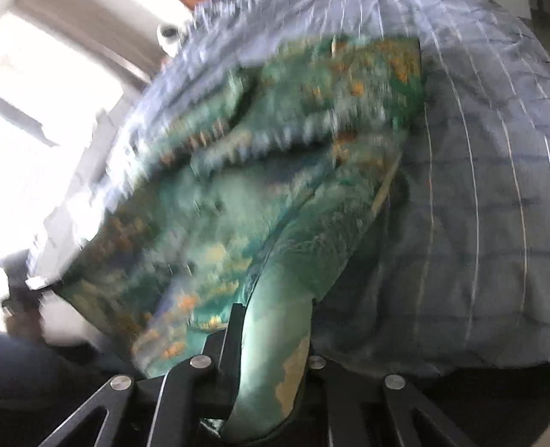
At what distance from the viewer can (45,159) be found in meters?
1.958

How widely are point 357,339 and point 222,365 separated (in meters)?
0.143

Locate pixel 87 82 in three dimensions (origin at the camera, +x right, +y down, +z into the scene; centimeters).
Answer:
(-190.1, -152.4, 189.9)

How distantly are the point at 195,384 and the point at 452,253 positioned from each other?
19.6 cm

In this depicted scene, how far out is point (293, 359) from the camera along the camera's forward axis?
0.243 feet

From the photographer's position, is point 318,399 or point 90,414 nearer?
point 90,414

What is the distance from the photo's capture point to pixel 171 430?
45 millimetres

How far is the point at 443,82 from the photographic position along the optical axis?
23.4 centimetres

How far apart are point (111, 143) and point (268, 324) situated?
2.604 m

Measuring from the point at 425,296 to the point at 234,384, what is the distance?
0.530ft

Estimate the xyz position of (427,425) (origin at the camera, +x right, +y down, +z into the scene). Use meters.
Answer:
(0.044, 0.054, 0.046)

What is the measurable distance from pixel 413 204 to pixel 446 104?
141 millimetres

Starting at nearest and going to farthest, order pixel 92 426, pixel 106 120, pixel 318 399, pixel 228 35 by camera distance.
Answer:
pixel 92 426
pixel 318 399
pixel 228 35
pixel 106 120

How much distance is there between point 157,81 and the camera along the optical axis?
41.31 inches

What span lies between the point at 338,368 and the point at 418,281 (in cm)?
13.6

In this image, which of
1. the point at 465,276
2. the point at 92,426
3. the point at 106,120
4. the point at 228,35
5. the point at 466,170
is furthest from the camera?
the point at 106,120

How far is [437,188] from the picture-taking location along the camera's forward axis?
0.197 meters

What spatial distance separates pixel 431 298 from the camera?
166 mm

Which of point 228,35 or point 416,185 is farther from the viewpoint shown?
point 228,35

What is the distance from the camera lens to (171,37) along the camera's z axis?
182.5cm

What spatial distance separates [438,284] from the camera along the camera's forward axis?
0.548 feet

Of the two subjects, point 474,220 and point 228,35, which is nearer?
point 474,220

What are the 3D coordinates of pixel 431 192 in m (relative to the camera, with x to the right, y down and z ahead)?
(0.137, -0.028, 0.198)
